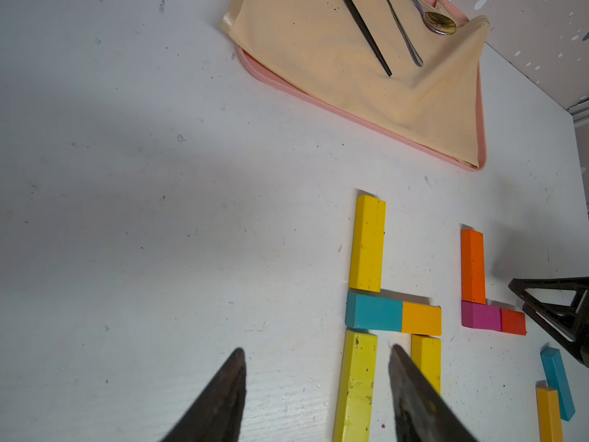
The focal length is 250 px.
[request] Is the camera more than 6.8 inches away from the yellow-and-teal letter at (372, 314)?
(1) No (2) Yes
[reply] 2
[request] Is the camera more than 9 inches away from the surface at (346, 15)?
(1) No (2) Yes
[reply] 2
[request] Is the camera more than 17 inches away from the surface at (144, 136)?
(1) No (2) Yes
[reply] 1
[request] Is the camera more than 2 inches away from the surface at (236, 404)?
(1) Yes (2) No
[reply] 1
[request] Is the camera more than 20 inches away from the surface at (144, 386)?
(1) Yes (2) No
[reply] 2
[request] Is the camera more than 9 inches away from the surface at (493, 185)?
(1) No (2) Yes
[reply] 2
